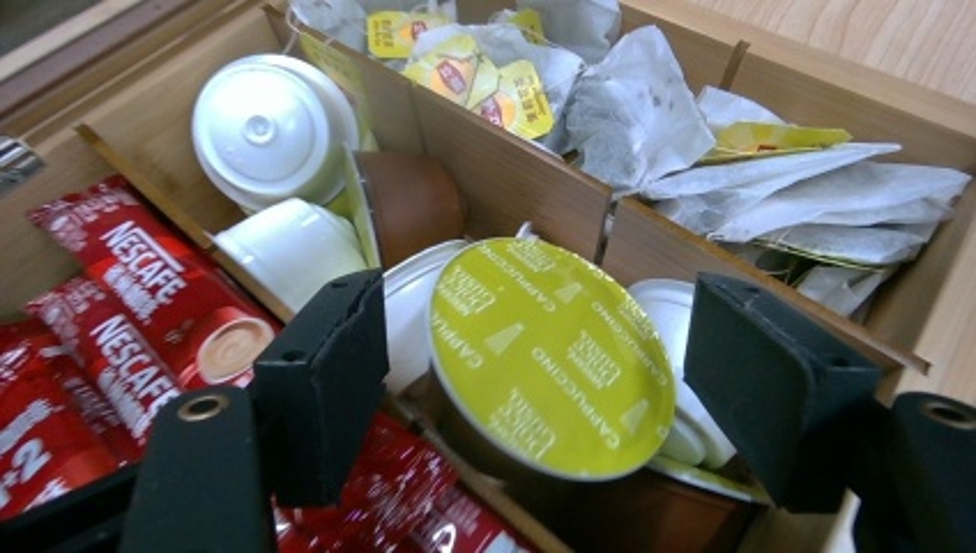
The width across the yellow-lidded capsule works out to 51 mm.
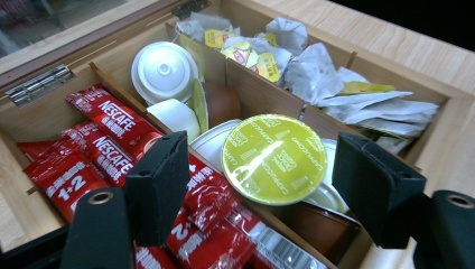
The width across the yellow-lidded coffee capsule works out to 51 mm.
